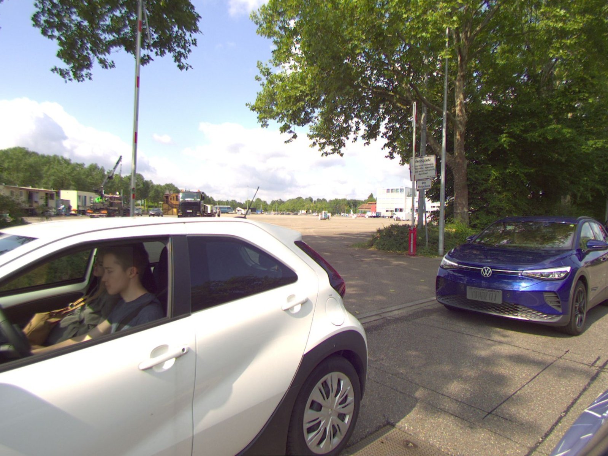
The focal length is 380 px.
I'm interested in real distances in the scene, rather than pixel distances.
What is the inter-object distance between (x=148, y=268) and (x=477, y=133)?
21.6m

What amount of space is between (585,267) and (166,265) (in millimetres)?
5544

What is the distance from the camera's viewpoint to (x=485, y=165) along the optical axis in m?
18.0

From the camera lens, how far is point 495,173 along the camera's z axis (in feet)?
58.8

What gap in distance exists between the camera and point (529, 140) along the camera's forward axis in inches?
753

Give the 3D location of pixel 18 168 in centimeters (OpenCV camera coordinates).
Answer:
(-3988, -795, 5156)

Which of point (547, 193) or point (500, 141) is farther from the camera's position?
point (547, 193)

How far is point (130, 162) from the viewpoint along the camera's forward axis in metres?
6.87

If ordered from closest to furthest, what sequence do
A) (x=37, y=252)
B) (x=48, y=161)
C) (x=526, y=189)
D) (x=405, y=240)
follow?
1. (x=37, y=252)
2. (x=405, y=240)
3. (x=526, y=189)
4. (x=48, y=161)

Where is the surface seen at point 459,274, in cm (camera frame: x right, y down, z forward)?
(229, 65, 562)

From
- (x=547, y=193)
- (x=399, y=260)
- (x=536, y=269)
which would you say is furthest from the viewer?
(x=547, y=193)

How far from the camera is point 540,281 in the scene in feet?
16.2

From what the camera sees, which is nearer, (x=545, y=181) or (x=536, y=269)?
(x=536, y=269)

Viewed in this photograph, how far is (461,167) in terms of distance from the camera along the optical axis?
17144 mm

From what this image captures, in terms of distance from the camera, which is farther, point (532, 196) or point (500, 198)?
point (532, 196)

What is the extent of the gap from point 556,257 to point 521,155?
18.9 m

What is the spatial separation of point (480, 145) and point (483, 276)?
18.5m

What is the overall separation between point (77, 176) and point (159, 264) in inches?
2771

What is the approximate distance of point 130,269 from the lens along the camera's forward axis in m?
2.84

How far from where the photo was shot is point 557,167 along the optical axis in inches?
787

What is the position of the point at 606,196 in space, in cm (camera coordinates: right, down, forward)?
(2523, -252, 3217)

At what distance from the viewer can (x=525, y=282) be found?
494cm

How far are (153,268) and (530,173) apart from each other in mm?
23105
